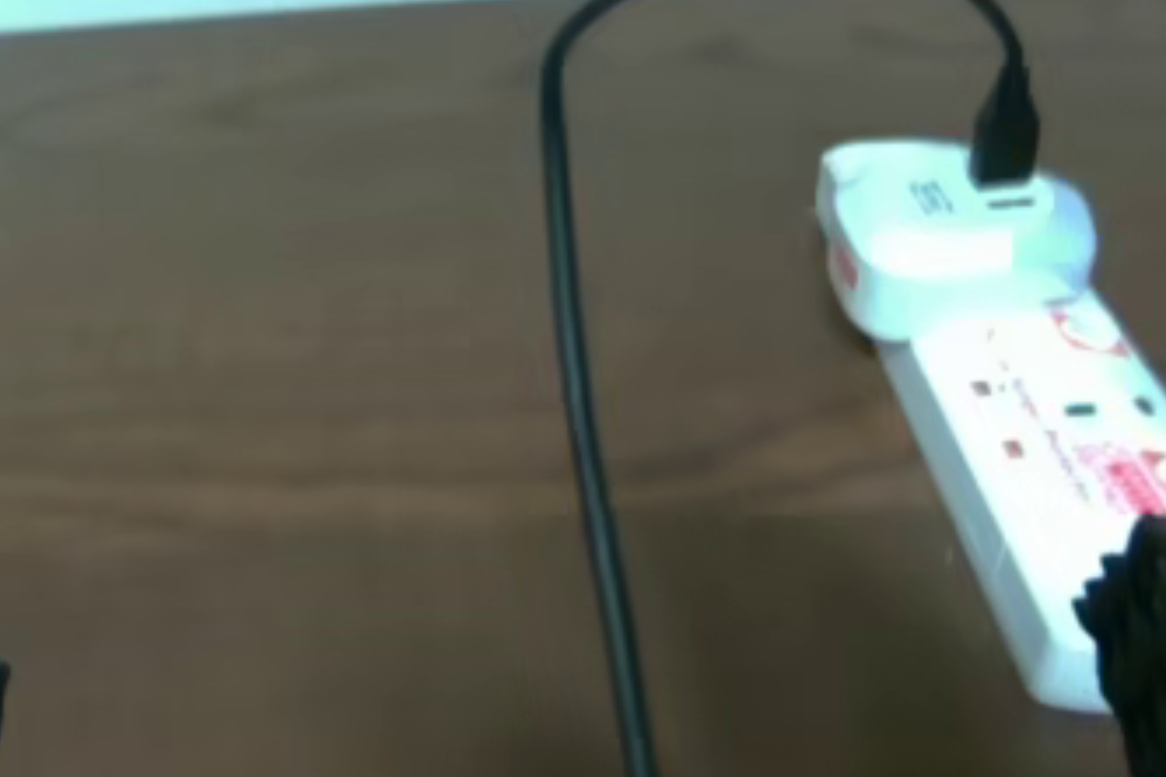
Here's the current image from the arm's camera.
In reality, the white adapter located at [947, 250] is 3 inches wide.
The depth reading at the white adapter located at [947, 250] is 12 inches.
